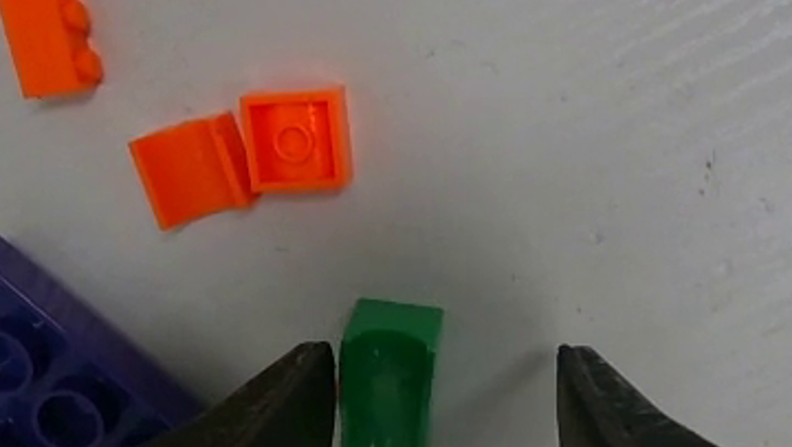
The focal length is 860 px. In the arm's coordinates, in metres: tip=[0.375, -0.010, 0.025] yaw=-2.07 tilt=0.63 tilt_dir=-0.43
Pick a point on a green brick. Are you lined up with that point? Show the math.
Green brick: at (390, 386)
Spot straight below the gripper: (439, 361)
Error right in the picture ≈ -0.009 m
Error up in the picture ≈ -0.004 m
Picture right, in the arm's axes = (cos(yaw), sin(yaw)) = (cos(-2.07), sin(-2.07)) = (-0.479, -0.878)
Picture up, in the arm's axes = (-sin(yaw), cos(yaw)) = (0.878, -0.479)
Move = error right × picture right + error up × picture up = -0.009 × (-0.479, -0.878) + (-0.004) × (0.878, -0.479) = (0.001, 0.010) m
Goal = tip + move = (0.375, -0.010) + (0.001, 0.010) = (0.376, 0.000) m
Distance to move = √(0.001² + 0.010²) = 0.010 m
Lined up (within 0.02 m)? 0.010 < 0.02, so yes
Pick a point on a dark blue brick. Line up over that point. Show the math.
Dark blue brick: at (23, 386)
Spot straight below the gripper: (439, 361)
Error right in the picture ≈ -0.073 m
Error up in the picture ≈ -0.004 m
Picture right, in the arm's axes = (cos(yaw), sin(yaw)) = (cos(-2.07), sin(-2.07)) = (-0.479, -0.878)
Picture up, in the arm's axes = (-sin(yaw), cos(yaw)) = (0.878, -0.479)
Move = error right × picture right + error up × picture up = -0.073 × (-0.479, -0.878) + (-0.004) × (0.878, -0.479) = (0.031, 0.066) m
Goal = tip + move = (0.375, -0.010) + (0.031, 0.066) = (0.406, 0.056) m
Distance to move = √(0.031² + 0.066²) = 0.073 m
Lined up already (within 0.02 m)? 0.073 ≥ 0.02, so no
